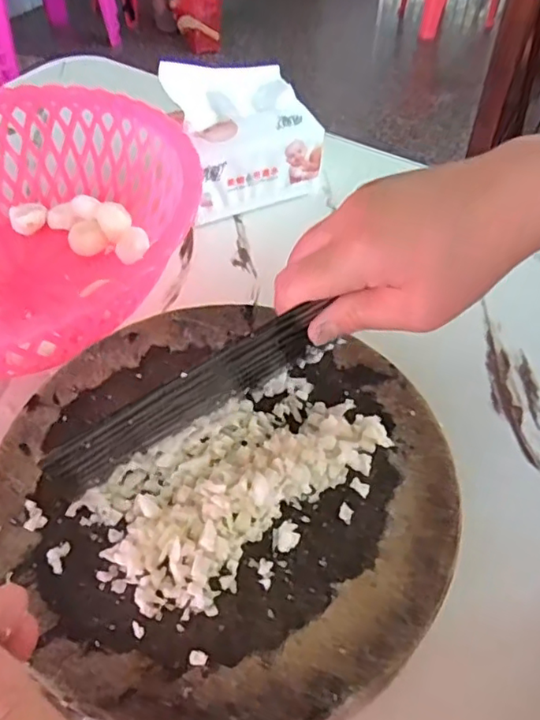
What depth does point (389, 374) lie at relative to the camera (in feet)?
1.224

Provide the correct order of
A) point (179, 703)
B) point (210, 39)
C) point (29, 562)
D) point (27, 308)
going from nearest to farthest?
point (179, 703)
point (29, 562)
point (27, 308)
point (210, 39)

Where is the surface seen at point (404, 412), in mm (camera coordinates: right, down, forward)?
(80, 31, 355)

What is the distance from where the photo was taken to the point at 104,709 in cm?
25.4

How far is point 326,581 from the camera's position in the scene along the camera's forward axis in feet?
0.956

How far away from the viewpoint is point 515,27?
3.331 feet

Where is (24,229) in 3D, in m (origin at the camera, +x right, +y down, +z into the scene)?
(-0.213, -0.113, 0.494)

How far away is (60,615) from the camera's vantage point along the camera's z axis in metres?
0.279

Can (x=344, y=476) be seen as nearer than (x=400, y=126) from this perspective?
Yes

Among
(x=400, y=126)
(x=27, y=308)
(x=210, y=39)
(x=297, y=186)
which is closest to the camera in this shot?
(x=27, y=308)

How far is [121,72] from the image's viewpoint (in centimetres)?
75.7

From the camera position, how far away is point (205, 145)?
1.606ft

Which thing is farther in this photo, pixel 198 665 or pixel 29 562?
pixel 29 562

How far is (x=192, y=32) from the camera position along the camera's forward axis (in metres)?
2.383

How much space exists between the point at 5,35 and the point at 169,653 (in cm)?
257.7

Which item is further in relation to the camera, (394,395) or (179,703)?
(394,395)

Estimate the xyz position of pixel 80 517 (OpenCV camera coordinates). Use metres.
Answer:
(-0.102, 0.084, 0.310)

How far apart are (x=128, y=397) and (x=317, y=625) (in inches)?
6.76

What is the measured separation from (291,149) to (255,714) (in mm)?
427

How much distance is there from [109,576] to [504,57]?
1.125 m

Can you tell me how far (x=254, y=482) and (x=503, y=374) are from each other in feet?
0.711

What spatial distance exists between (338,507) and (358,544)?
2.2 centimetres

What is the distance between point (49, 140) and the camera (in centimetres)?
51.0
